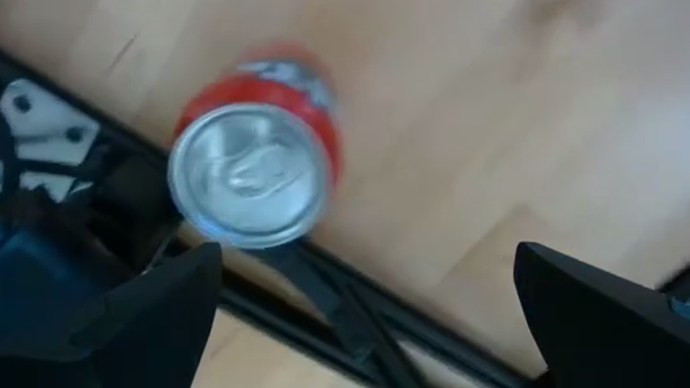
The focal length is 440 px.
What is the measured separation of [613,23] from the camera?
0.257m

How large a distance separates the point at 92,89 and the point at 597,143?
32.1 centimetres

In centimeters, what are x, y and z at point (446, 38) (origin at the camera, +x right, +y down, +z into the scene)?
(5.9, -9.0, 25.5)

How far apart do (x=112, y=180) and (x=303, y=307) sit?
17.0cm

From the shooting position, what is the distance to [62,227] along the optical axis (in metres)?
0.157

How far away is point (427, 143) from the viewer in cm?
28.4

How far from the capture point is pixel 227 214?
0.521 feet

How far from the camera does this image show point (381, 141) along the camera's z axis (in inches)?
11.07

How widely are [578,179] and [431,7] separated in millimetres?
156

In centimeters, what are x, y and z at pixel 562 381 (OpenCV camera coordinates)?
(4.3, 3.7, 8.8)

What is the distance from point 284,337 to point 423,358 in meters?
0.118

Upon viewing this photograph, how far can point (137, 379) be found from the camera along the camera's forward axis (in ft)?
0.230

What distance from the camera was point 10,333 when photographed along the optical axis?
5.14 inches

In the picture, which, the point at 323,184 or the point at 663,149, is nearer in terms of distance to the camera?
the point at 323,184

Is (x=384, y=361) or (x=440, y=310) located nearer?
(x=384, y=361)

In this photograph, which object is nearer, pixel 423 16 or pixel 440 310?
pixel 423 16

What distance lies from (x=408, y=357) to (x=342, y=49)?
0.190 metres

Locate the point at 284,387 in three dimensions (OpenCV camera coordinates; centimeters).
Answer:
(-5.2, 16.5, 37.4)

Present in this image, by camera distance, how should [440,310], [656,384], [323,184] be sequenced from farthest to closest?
[440,310] → [323,184] → [656,384]

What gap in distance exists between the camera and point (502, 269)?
33.5 cm

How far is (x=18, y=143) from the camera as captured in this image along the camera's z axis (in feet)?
0.773

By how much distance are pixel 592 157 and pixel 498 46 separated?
0.338 ft

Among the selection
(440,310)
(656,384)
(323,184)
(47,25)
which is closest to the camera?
(656,384)
